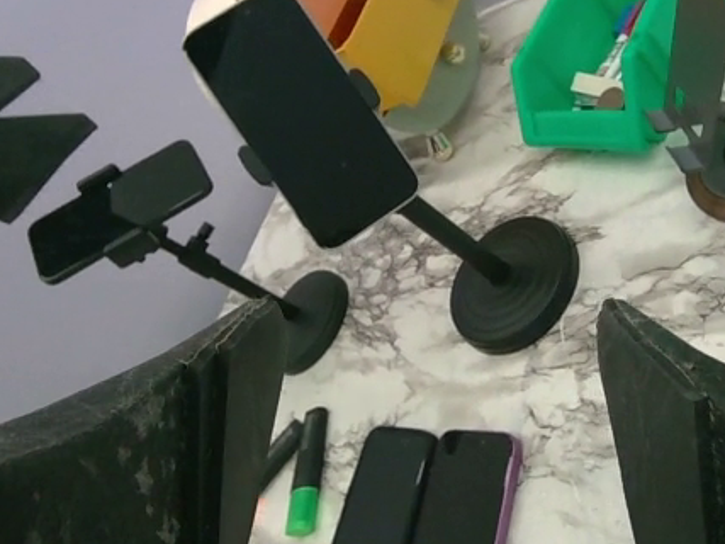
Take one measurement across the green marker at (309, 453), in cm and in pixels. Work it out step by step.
Physical size ≈ 10.3 cm
Endpoints: (299, 536), (316, 409)
Size in pixels = √((316 - 299)² + (536 - 409)²) = 128 px
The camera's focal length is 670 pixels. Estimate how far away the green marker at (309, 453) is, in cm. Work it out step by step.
Distance from the camera = focal length · physical size / size in pixels = 670 · 10.3 / 128 = 53.9 cm
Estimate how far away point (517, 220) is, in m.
0.531
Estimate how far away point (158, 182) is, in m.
0.536
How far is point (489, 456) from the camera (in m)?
0.432
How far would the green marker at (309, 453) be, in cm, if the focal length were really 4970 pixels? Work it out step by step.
Distance from the camera = focal length · physical size / size in pixels = 4970 · 10.3 / 128 = 399.9 cm
